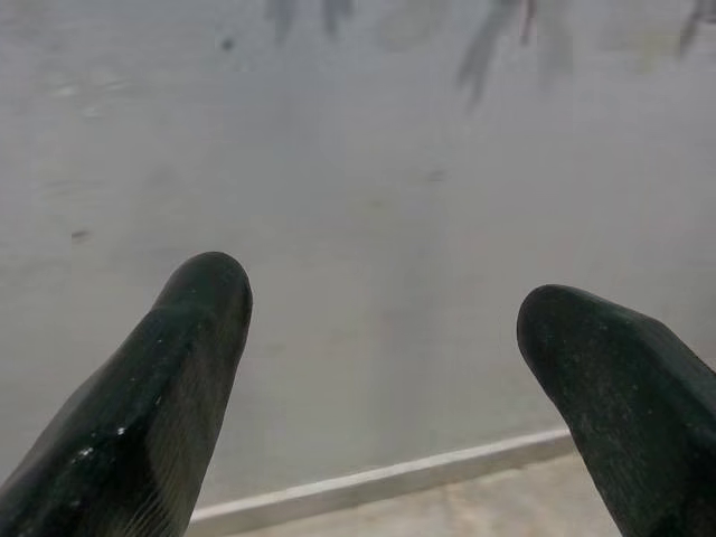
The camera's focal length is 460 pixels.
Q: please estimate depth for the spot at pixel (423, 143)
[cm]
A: ~50.3 centimeters
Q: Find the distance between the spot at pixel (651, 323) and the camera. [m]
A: ~0.075 meters
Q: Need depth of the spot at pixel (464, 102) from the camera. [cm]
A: ~48.6 centimeters
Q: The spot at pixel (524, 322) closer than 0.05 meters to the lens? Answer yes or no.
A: No
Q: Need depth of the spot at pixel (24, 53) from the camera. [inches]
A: ~14.9 inches
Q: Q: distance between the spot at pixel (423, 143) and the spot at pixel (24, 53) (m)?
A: ~0.375 meters
